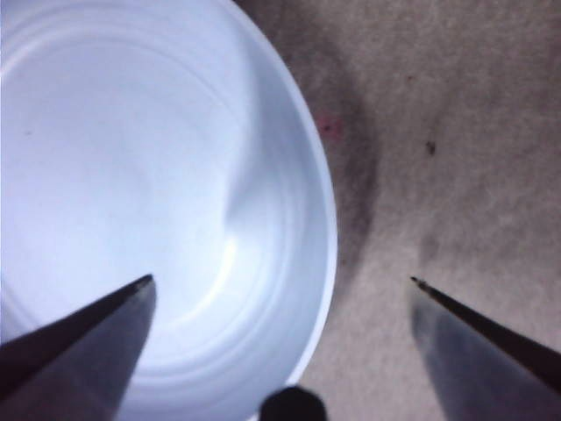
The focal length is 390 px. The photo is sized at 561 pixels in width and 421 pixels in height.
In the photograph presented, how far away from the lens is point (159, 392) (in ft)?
0.637

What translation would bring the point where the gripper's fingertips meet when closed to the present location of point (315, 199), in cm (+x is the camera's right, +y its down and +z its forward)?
(1.1, -3.0, 2.1)

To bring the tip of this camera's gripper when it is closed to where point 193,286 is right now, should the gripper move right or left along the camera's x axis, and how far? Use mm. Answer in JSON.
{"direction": "left", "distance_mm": 42}

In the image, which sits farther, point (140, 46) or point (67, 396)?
point (140, 46)

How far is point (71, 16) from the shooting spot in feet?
0.533

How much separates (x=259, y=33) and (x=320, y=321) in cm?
10.2

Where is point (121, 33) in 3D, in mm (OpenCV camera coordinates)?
(-67, -70, 159)

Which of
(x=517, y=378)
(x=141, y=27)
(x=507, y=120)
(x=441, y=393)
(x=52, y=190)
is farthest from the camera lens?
(x=52, y=190)

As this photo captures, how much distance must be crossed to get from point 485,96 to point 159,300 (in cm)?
15.7

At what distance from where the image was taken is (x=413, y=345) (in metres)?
0.160

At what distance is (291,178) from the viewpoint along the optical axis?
156 mm

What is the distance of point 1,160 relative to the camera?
7.35 inches

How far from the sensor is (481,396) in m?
0.095

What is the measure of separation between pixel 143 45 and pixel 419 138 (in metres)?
0.113

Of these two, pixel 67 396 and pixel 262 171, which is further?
pixel 262 171

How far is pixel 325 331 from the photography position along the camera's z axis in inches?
6.61

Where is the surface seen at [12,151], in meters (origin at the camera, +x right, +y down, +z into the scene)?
(-0.128, -0.027, 0.184)

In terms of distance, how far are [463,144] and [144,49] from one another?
0.127m

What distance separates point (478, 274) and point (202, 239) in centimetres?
11.1

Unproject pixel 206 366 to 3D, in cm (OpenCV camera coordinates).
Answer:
(-3.8, 7.3, 18.6)

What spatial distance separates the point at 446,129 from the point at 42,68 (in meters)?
0.168

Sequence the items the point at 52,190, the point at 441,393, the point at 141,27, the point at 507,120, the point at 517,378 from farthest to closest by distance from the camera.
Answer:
the point at 52,190 > the point at 141,27 > the point at 507,120 > the point at 441,393 > the point at 517,378

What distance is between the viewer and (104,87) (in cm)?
16.6

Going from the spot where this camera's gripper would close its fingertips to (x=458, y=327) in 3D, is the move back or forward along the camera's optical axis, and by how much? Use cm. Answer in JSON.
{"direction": "back", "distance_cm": 3.0}

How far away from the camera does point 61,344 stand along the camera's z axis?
3.33 inches

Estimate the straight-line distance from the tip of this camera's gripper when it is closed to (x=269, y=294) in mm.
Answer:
38
